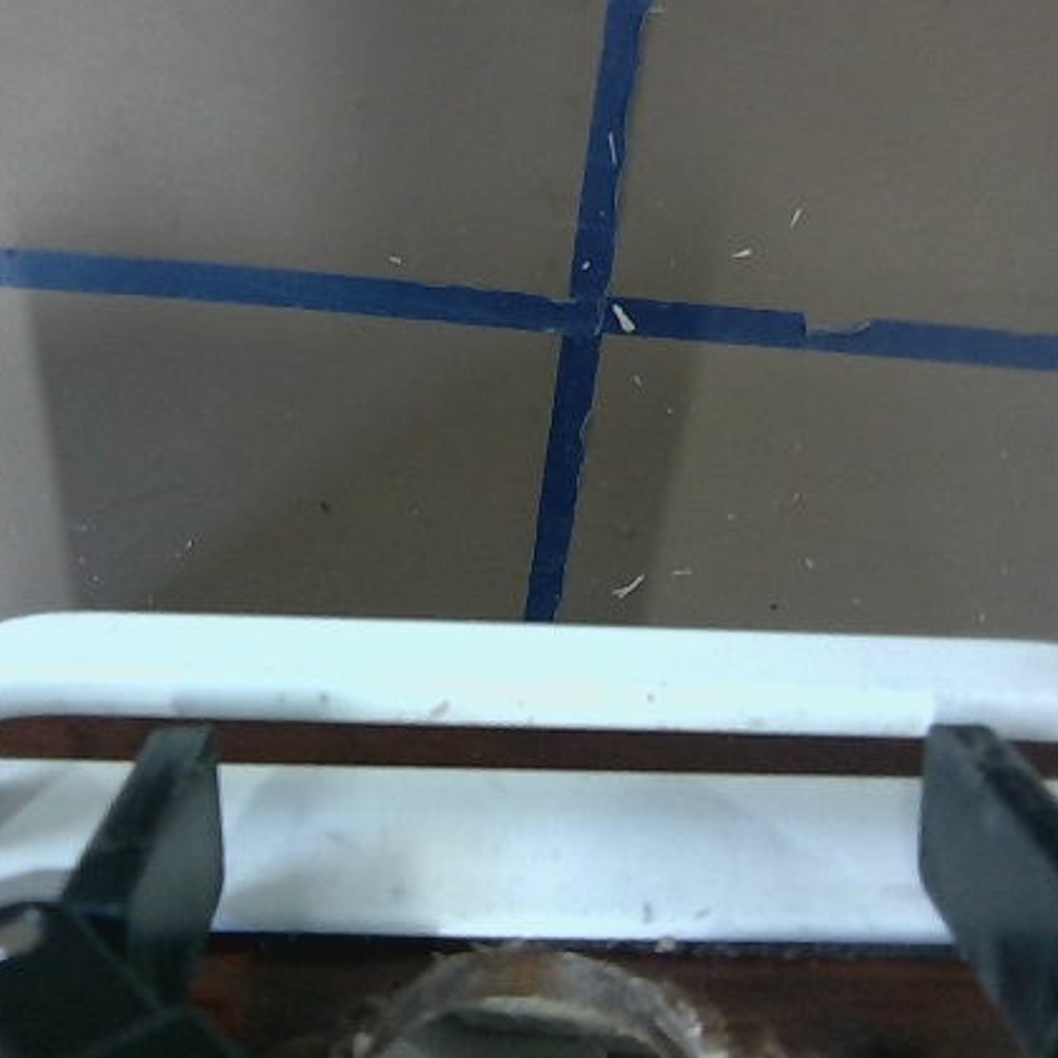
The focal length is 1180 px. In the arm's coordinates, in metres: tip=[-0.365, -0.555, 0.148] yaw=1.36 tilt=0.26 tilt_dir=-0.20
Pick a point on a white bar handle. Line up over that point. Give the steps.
White bar handle: pixel (542, 666)
Where the gripper would land: (541, 337)
Gap right in the picture ≈ -0.004 m
Gap up in the picture ≈ 0.019 m (measured in the arm's xy plane; from this camera angle, the point appears below the landing spot)
Picture right, in the arm's axes = (cos(yaw), sin(yaw)) = (cos(1.36), sin(1.36)) = (0.209, 0.978)
Picture up, in the arm's axes = (-sin(yaw), cos(yaw)) = (-0.978, 0.209)
Move = gap right * picture right + gap up * picture up = -0.004 * (0.209, 0.978) + 0.019 * (-0.978, 0.209) = (-0.019, 0.000) m
New position = tip + move = (-0.365, -0.555) + (-0.019, 0.000) = (-0.384, -0.555) m
Distance to move = sqrt((-0.019)^2 + 0.000^2) = 0.019 m
Lined up before moving (within 0.02 m)? 0.019 < 0.02, so yes
